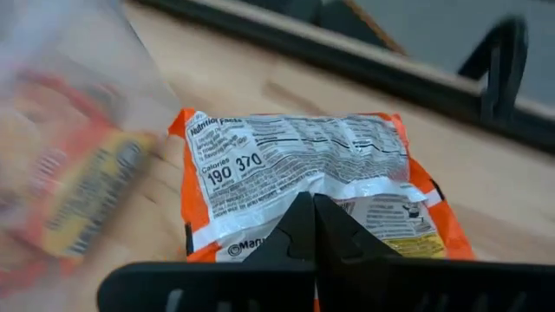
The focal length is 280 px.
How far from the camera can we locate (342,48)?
0.257m

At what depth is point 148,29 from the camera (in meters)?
0.314

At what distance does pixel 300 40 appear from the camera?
26.7 cm

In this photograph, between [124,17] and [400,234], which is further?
[124,17]

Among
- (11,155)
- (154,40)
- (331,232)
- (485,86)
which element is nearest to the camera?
(331,232)

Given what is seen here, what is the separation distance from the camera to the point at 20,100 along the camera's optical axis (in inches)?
7.73

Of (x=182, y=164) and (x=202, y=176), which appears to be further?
(x=182, y=164)

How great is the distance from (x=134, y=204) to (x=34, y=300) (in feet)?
0.340

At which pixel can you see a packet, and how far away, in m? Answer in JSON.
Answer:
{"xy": [295, 160], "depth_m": 0.109}

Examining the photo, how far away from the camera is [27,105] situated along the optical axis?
19.6cm

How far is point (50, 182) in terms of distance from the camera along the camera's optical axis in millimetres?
191

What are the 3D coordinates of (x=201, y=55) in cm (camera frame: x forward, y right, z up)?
(29.3, -8.1, 10.7)

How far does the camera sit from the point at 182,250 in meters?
0.226

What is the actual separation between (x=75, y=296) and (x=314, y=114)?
247mm

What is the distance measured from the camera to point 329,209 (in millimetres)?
89

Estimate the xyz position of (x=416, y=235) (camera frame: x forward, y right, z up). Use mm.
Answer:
(114, 56, -31)

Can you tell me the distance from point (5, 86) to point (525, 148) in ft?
1.280

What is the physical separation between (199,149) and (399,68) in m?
0.205
